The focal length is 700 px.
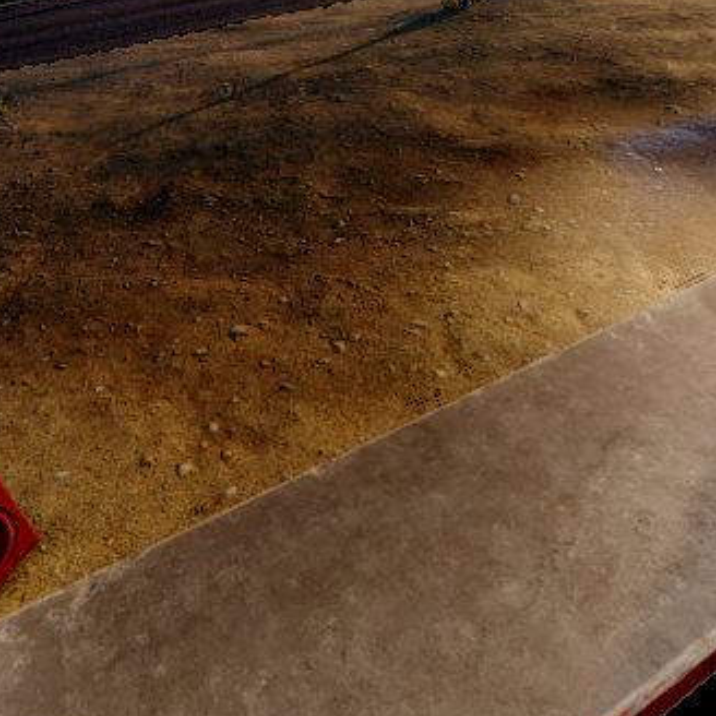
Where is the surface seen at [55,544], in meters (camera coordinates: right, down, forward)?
(-1.34, 0.80, 3.29)

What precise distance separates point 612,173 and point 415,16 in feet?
20.9

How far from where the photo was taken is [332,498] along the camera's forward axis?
311 centimetres

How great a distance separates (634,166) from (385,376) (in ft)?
11.2

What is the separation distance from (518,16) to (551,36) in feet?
4.70

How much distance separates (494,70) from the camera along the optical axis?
8.08 metres

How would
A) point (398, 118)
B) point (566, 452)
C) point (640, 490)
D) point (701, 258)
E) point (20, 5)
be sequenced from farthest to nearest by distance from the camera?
point (20, 5), point (398, 118), point (701, 258), point (566, 452), point (640, 490)

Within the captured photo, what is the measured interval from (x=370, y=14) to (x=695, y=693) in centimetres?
1116

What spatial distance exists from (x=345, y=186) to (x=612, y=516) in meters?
3.92

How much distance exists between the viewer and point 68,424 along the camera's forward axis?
388cm

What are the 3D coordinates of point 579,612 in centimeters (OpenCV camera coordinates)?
(78, 86, 259)

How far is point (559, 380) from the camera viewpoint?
3561mm

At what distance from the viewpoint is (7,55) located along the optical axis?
1090 cm

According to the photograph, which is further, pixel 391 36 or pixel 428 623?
pixel 391 36

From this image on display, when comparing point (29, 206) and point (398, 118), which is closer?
point (29, 206)

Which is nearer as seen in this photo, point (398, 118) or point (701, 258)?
point (701, 258)

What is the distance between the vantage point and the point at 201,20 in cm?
1173

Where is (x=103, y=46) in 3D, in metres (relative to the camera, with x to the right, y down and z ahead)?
(-4.10, -5.02, 10.67)

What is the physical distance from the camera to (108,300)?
16.0 ft

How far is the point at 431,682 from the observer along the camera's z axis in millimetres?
2460

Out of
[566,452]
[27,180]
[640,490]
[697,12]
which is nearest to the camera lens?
[640,490]

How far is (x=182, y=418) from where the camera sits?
12.7 ft

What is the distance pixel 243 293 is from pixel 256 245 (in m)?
0.69
